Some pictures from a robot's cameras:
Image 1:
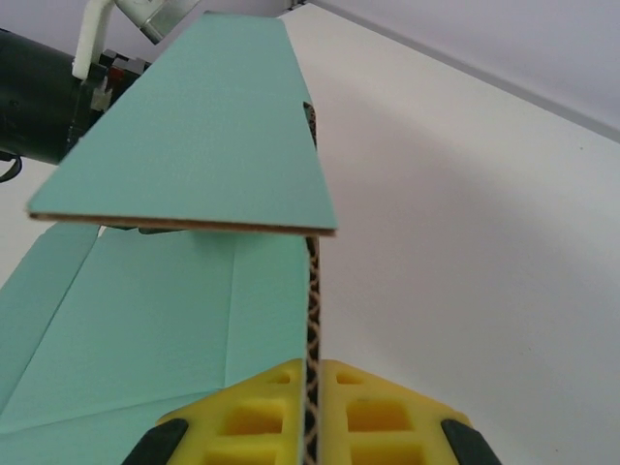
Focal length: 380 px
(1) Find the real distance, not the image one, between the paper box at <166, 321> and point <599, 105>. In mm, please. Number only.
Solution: 531
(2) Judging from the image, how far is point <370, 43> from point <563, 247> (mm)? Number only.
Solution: 418
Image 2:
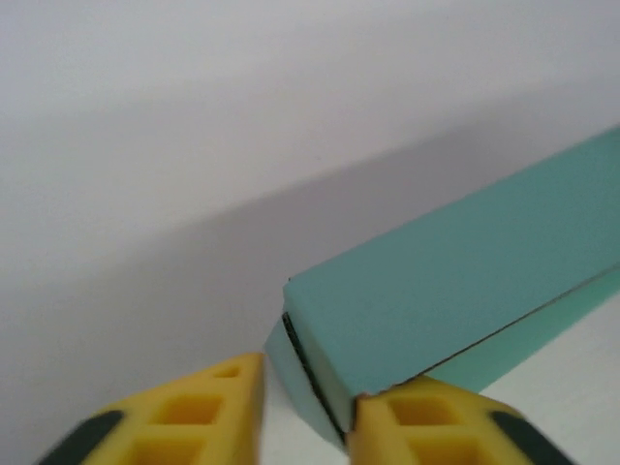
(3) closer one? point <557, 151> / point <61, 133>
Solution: point <61, 133>
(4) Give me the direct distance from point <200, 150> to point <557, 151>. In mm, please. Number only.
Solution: 242
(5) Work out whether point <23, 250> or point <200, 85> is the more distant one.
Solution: point <200, 85>
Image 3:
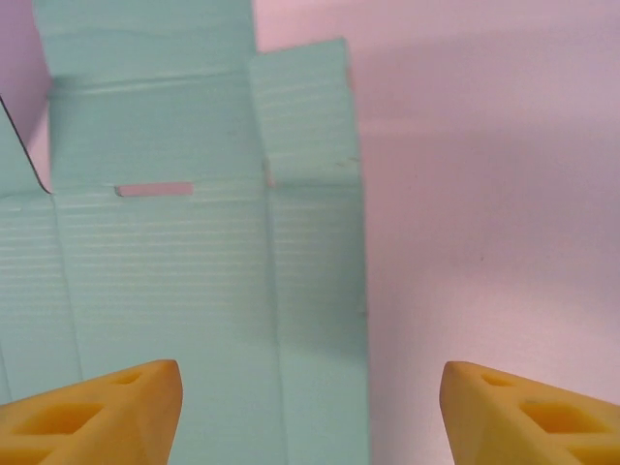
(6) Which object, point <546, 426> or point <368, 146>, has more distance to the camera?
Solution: point <368, 146>
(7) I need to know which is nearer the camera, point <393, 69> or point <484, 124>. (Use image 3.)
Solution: point <484, 124>
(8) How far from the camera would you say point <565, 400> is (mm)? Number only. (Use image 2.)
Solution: 200
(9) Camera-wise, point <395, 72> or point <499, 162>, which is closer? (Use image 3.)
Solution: point <499, 162>
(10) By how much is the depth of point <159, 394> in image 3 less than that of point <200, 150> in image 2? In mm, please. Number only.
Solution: 134
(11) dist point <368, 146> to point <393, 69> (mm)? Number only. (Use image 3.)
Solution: 68
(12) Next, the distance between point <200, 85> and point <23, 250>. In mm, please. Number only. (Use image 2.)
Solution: 131
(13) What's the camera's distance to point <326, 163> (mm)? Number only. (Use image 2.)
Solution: 228
